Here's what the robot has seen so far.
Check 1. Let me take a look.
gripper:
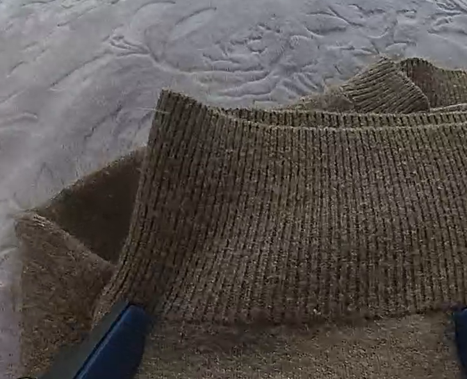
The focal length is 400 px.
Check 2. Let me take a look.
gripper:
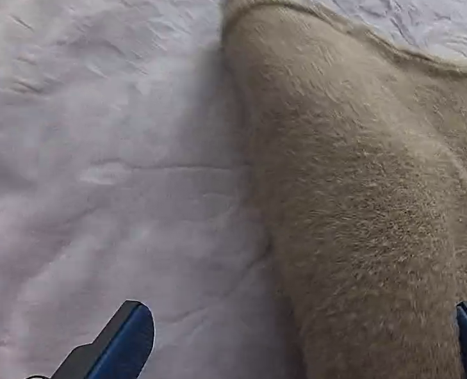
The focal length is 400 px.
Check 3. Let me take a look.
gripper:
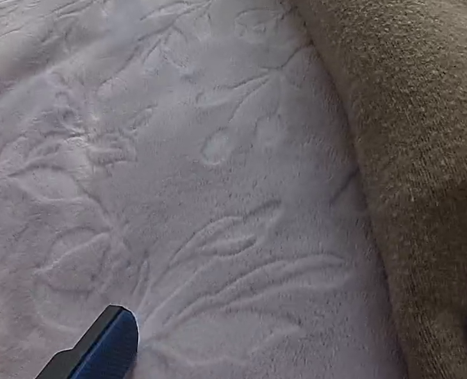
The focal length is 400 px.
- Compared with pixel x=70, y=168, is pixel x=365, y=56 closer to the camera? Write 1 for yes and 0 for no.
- 1
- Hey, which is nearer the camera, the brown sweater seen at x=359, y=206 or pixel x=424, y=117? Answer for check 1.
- The brown sweater seen at x=359, y=206.
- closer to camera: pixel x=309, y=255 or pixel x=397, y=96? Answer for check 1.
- Pixel x=309, y=255.
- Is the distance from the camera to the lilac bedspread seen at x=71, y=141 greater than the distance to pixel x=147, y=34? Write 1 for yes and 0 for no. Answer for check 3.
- 0
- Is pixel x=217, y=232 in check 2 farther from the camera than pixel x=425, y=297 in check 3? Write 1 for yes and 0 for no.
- 1
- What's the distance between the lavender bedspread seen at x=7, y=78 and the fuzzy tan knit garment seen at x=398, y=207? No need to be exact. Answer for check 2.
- 20 cm.
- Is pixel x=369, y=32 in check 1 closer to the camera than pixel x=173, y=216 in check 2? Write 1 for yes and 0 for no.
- 0
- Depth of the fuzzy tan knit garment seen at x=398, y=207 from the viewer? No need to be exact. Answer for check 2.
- 12 cm.
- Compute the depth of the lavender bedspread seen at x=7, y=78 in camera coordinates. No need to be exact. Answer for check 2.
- 18 cm.
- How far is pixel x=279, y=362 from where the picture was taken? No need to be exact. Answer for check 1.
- 10 cm.
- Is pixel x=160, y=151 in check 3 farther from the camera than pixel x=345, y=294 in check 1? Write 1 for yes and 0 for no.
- 1
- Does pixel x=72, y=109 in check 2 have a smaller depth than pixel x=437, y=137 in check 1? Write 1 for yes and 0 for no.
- 0
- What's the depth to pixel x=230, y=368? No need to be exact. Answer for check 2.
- 14 cm.
